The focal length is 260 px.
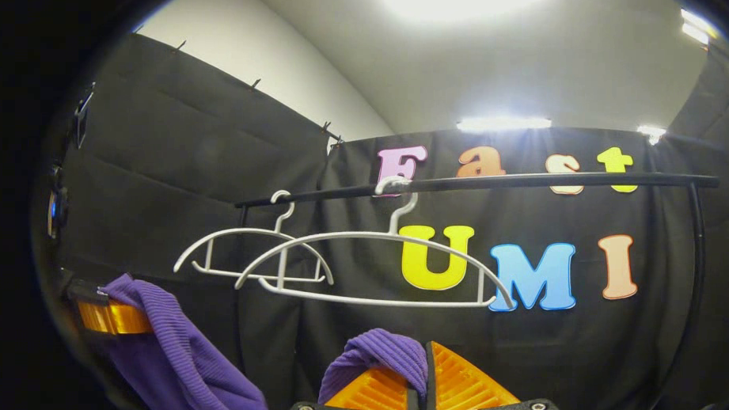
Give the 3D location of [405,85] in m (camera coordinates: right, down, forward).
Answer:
(0.370, -1.488, 2.458)

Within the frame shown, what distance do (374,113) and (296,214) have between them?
2.12m

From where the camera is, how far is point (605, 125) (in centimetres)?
189.0

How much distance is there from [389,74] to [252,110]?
1.76 metres

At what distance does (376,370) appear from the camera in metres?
0.10

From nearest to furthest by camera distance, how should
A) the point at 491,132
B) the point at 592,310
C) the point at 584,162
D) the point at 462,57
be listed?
the point at 592,310 → the point at 584,162 → the point at 491,132 → the point at 462,57

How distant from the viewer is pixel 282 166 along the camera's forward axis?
50.29 inches

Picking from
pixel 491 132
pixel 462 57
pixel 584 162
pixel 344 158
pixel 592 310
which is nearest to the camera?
pixel 592 310

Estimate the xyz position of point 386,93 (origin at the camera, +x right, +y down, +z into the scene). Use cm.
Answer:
(18.6, -144.4, 264.8)

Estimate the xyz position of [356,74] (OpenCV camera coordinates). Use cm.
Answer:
(-16.4, -156.7, 238.6)

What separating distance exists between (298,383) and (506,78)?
3.19 metres

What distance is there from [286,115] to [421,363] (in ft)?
4.80

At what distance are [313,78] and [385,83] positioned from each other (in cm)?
88.6

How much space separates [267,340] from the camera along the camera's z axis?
922mm

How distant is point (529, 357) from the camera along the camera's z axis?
60.2cm

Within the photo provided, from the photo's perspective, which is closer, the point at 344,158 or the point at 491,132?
the point at 491,132

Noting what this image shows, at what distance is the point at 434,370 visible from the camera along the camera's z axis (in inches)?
3.54

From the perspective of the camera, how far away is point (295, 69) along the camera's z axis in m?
1.75

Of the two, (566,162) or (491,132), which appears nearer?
(566,162)

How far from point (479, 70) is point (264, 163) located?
2.18 m

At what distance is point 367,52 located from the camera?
204.5 cm

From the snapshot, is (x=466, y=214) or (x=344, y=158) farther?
(x=344, y=158)

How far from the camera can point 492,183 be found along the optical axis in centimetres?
27.6
